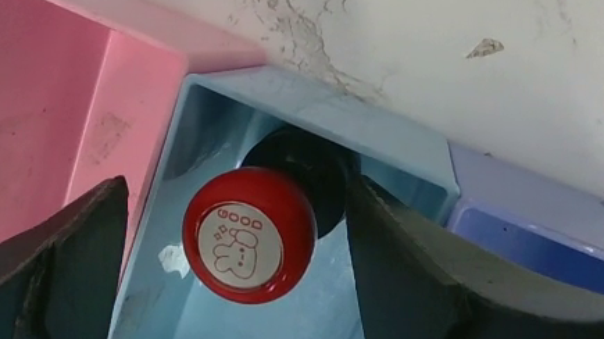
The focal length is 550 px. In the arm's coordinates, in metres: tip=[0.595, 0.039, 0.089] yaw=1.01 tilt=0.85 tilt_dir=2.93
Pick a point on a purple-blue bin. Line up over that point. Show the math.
Purple-blue bin: at (581, 239)
Where the gripper would land: (235, 188)
Gap right in the image: about 0.083 m
Gap up in the image: about -0.007 m
Image right, in the arm's axes = (cos(yaw), sin(yaw)) = (cos(1.01), sin(1.01)) = (0.532, 0.847)
Image up, in the arm's axes = (-sin(yaw), cos(yaw)) = (-0.847, 0.532)
Move = gap right * image right + gap up * image up = 0.083 * (0.532, 0.847) + (-0.007) * (-0.847, 0.532) = (0.050, 0.067) m
Goal = tip + move = (0.595, 0.039) + (0.050, 0.067) = (0.645, 0.106) m
Length of the move = sqrt(0.050^2 + 0.067^2) = 0.084 m
Lined up before the move (within 0.02 m)? 0.084 >= 0.02, so no
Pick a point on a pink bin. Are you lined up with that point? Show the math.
Pink bin: at (77, 70)
Where the gripper would land: (235, 188)
Gap right in the image: about -0.091 m
Gap up in the image: about 0.032 m
Image right, in the arm's axes = (cos(yaw), sin(yaw)) = (cos(1.01), sin(1.01)) = (0.532, 0.847)
Image up, in the arm's axes = (-sin(yaw), cos(yaw)) = (-0.847, 0.532)
Move = gap right * image right + gap up * image up = -0.091 * (0.532, 0.847) + 0.032 * (-0.847, 0.532) = (-0.076, -0.060) m
Goal = tip + move = (0.595, 0.039) + (-0.076, -0.060) = (0.519, -0.021) m
Length of the move = sqrt((-0.076)^2 + (-0.060)^2) = 0.097 m
Lined up (within 0.02 m)? 0.097 >= 0.02, so no
